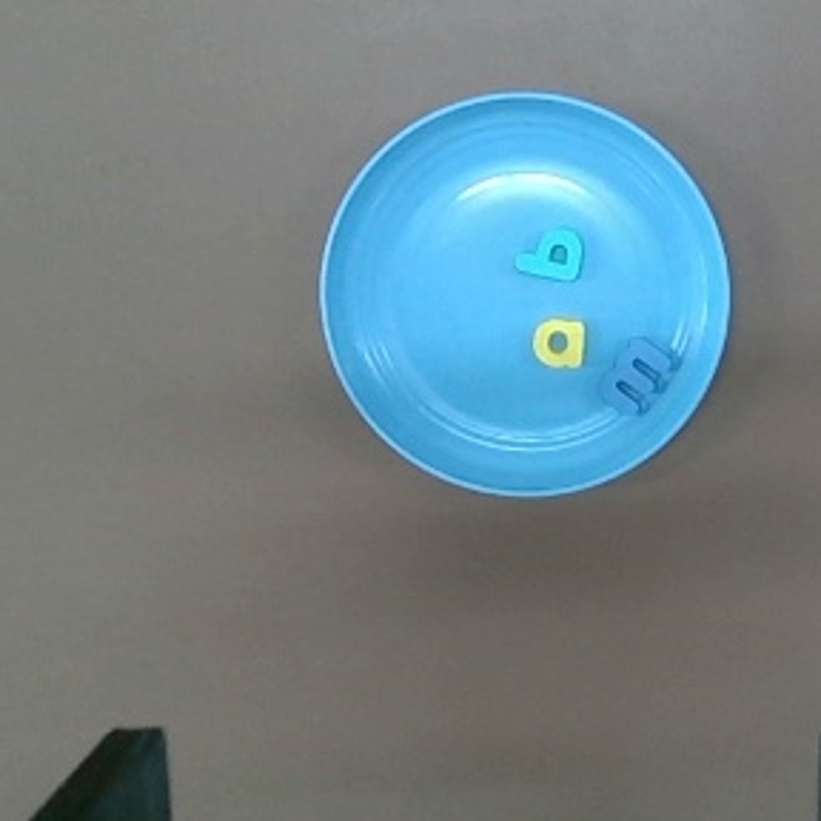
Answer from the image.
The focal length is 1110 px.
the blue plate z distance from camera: 552 millimetres
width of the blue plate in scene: 197 millimetres
